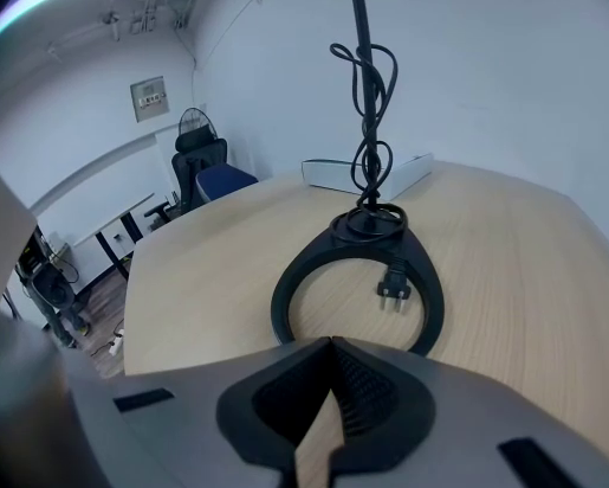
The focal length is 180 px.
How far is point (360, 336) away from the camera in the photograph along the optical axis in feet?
0.393

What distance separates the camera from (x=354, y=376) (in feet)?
0.249

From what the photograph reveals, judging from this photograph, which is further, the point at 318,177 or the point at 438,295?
the point at 318,177

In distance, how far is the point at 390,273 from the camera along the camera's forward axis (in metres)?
0.145

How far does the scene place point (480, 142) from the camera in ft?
1.386

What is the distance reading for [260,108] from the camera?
4.129 feet

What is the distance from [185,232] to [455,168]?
82.2 centimetres

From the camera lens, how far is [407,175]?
33.2cm

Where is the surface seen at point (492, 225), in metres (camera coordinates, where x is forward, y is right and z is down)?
(0.185, 0.287, -0.033)

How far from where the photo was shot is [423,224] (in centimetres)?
22.4

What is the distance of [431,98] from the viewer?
484 millimetres

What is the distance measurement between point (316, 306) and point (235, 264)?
0.423 feet

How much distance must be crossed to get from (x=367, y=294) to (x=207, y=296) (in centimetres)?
17.1

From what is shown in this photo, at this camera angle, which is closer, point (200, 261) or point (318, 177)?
point (200, 261)

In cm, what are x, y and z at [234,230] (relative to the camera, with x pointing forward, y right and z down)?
(31.8, -12.5, -2.5)

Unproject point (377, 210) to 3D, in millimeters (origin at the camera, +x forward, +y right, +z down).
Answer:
(213, 92, -44)

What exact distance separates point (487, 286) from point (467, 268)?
30 millimetres

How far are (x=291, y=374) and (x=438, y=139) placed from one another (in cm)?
86.5

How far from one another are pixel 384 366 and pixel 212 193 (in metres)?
0.962

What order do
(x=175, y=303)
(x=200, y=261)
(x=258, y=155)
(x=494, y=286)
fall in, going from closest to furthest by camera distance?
(x=494, y=286), (x=175, y=303), (x=200, y=261), (x=258, y=155)

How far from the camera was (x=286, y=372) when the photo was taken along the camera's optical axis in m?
0.070

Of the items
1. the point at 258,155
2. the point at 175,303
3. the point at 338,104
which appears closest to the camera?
the point at 175,303

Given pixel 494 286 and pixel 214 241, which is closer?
pixel 494 286
